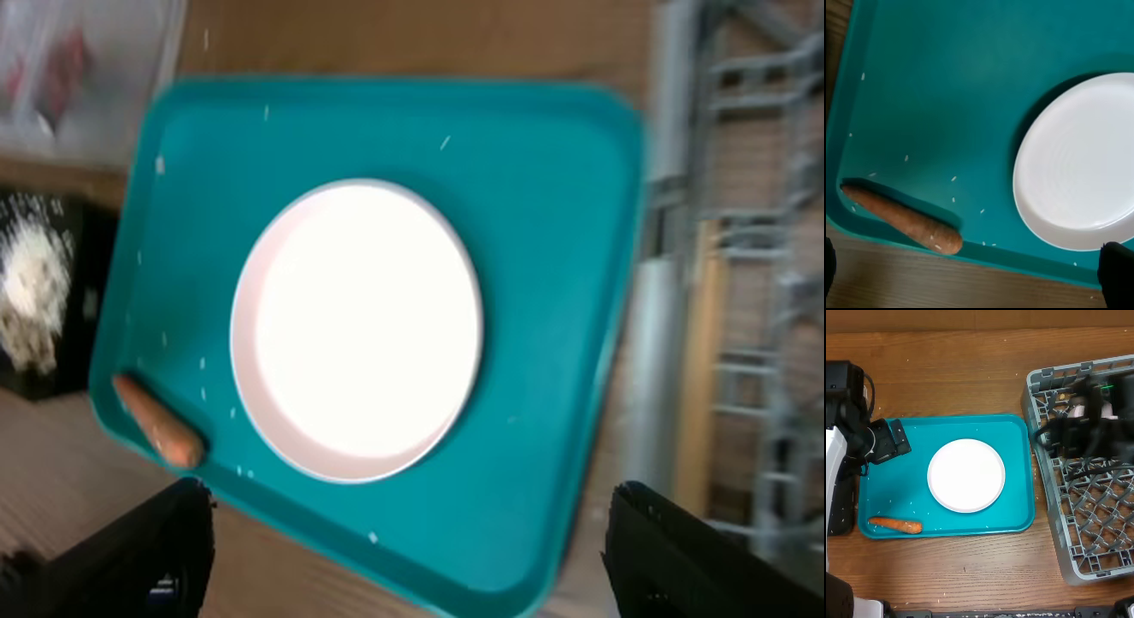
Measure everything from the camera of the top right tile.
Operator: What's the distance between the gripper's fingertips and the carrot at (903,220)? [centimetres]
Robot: Distance is 18.2 centimeters.
